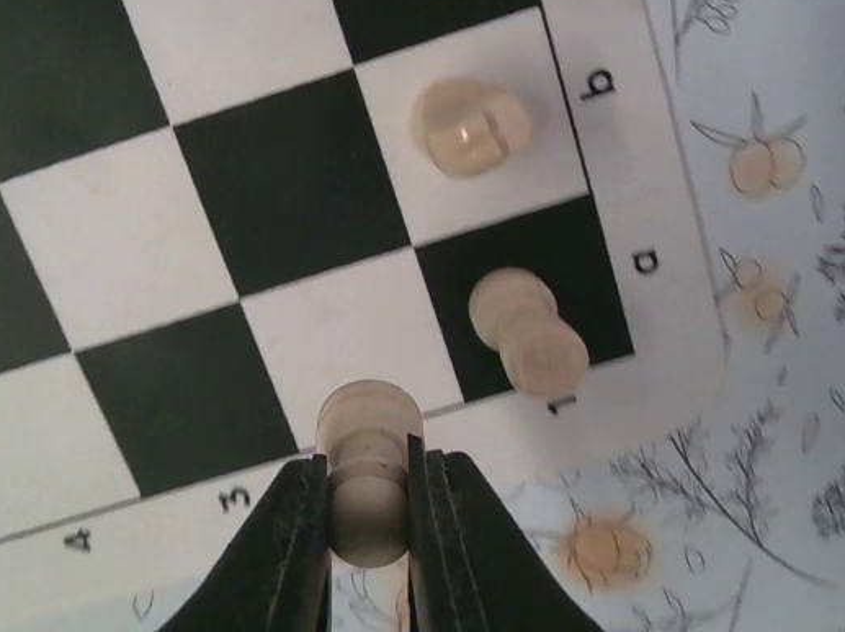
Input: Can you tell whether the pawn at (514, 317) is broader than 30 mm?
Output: Nope
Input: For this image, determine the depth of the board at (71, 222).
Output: Maybe 14.0 cm.
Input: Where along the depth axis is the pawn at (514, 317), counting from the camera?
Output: 12.7 cm or so.
